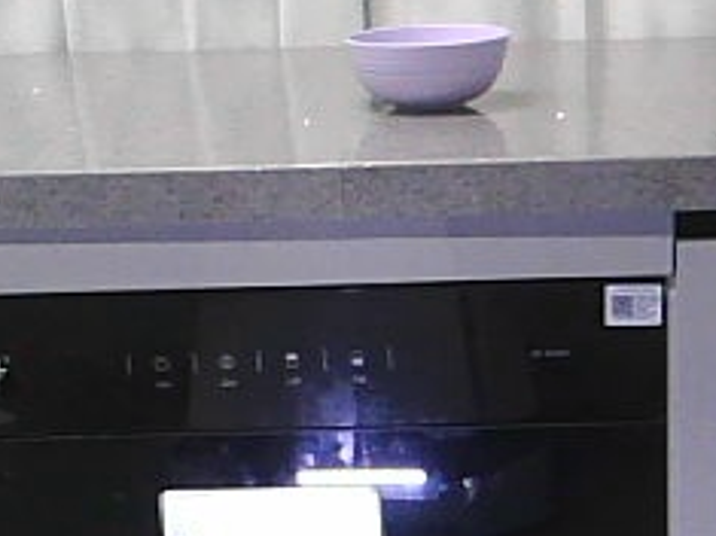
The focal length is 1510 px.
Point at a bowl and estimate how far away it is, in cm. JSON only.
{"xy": [415, 65], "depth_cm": 119.3}
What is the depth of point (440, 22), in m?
1.592
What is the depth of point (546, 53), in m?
1.505
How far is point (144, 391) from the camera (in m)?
1.078
